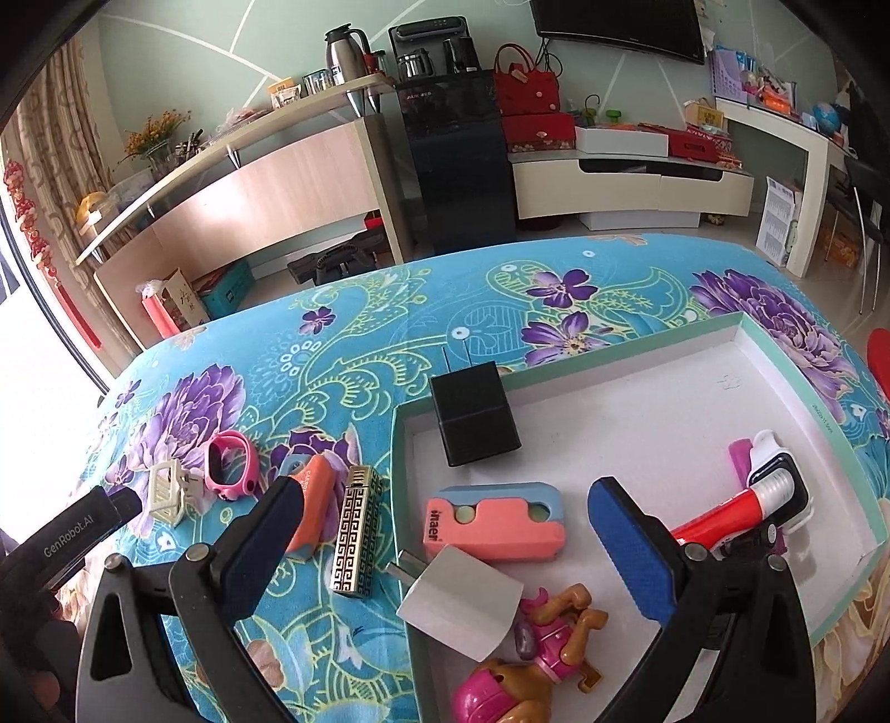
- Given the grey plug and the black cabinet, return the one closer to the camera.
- The grey plug
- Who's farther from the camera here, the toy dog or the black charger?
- The black charger
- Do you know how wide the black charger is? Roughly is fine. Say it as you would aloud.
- Four centimetres
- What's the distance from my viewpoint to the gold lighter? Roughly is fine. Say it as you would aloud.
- Seventeen centimetres
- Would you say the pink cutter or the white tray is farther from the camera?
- The white tray
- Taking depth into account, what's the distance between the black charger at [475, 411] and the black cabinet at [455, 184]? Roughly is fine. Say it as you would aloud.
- One hundred twelve centimetres
